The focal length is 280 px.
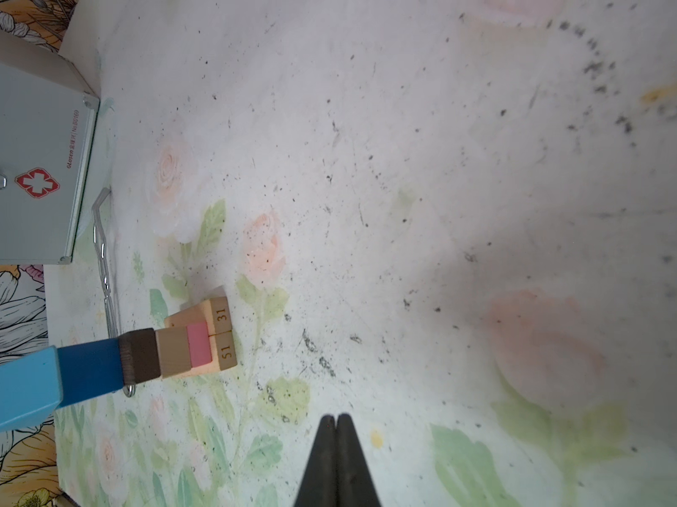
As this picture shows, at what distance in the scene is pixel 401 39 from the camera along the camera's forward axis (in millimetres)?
141

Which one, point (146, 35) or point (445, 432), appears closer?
point (445, 432)

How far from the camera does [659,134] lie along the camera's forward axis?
0.092 meters

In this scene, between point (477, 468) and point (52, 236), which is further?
point (52, 236)

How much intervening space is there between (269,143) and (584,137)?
0.532 feet

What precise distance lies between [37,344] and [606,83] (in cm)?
86.6

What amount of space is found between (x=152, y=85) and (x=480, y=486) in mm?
388

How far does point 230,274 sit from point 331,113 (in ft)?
0.422

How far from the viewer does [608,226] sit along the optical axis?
0.319 feet

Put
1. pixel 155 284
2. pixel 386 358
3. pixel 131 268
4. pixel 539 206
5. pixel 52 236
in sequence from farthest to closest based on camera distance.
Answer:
pixel 52 236
pixel 131 268
pixel 155 284
pixel 386 358
pixel 539 206

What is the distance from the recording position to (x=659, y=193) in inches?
3.59

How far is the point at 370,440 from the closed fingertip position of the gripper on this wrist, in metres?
0.068

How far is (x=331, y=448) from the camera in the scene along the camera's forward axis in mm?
73

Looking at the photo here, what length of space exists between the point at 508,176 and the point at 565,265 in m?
0.037

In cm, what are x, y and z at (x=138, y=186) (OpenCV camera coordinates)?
(-21.6, -6.7, 30.8)

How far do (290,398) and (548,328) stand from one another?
0.144 meters

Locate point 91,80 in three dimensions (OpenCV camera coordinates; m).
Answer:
(-0.333, -0.218, 0.392)

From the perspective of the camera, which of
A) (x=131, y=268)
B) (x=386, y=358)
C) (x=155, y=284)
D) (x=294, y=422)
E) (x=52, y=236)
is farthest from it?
(x=52, y=236)

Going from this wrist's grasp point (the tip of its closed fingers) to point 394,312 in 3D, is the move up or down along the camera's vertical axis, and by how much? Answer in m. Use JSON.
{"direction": "up", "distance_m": 0.028}

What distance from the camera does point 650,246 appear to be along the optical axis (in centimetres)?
9.2

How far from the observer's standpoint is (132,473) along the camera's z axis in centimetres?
31.8

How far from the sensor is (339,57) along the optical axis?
0.161m

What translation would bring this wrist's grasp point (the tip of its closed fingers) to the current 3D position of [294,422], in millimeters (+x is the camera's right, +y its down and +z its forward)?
(-26, 45, 84)

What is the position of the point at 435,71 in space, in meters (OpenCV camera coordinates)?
(0.043, -0.076, 0.131)

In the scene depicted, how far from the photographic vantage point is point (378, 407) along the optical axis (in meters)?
0.143

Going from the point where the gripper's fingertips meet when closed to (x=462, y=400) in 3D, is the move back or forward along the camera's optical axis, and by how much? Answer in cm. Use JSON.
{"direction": "forward", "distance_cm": 2.9}
